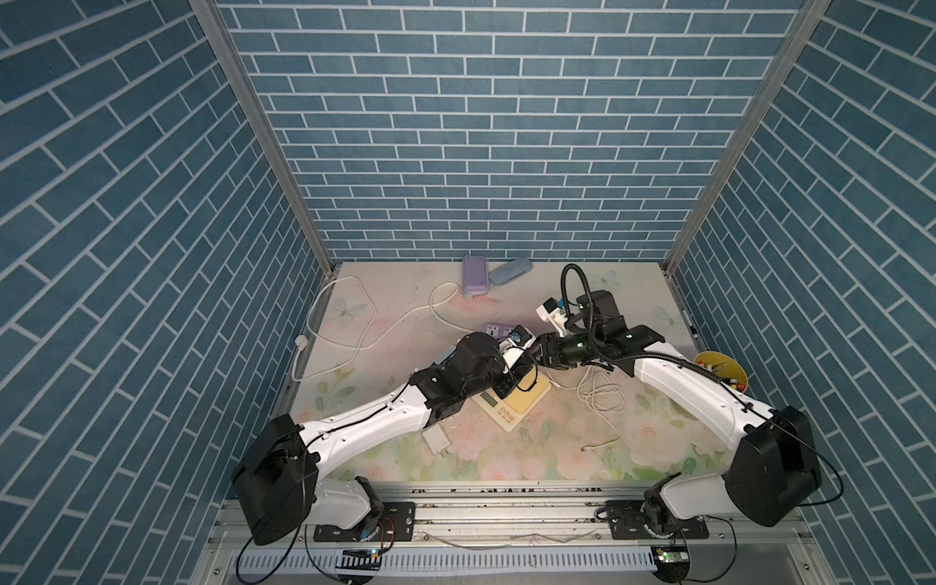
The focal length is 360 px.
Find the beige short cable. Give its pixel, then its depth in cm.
(614, 440), 85.6 cm
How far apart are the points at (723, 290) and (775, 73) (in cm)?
52.0
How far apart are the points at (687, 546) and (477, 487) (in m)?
0.444
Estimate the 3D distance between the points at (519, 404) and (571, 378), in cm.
17.3
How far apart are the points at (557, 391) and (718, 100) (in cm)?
81.1
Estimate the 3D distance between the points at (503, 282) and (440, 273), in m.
0.220
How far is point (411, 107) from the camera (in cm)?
87.3
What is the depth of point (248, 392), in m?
0.860
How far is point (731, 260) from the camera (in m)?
0.970
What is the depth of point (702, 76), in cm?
82.6
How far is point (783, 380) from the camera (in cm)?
79.9
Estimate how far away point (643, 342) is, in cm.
59.4
